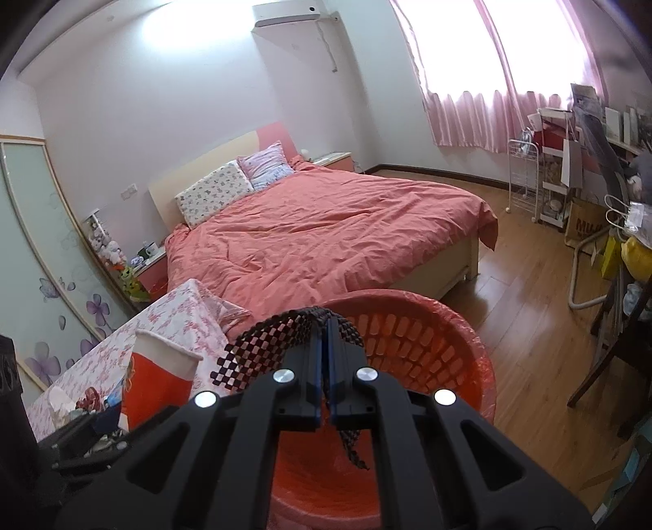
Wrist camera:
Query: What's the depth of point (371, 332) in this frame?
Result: 342 mm.
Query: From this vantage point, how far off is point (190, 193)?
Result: 1945 mm.
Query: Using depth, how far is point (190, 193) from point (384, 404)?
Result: 2343 mm.
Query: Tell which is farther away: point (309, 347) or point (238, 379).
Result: Point (238, 379).
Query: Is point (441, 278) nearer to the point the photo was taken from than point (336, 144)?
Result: Yes.
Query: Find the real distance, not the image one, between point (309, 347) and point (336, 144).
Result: 3014 mm.
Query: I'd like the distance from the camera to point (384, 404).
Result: 65 mm.
